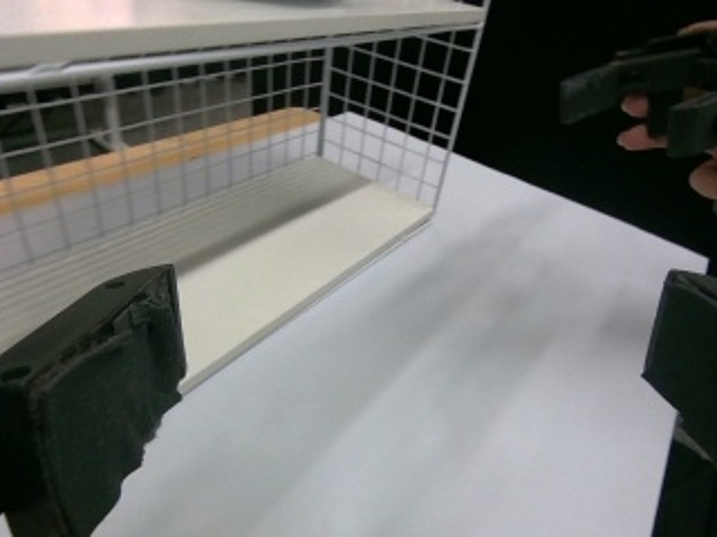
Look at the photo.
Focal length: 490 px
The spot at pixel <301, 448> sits 0.271 m from the camera.
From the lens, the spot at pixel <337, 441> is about 0.277 m away.
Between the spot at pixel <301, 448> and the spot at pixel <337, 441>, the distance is 0.021 m.
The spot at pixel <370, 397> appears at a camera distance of 0.307 m.
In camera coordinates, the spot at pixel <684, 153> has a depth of 0.212 m.
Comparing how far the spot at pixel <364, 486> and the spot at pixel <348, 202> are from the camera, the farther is the spot at pixel <348, 202>.
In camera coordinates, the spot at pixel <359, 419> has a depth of 0.293 m.
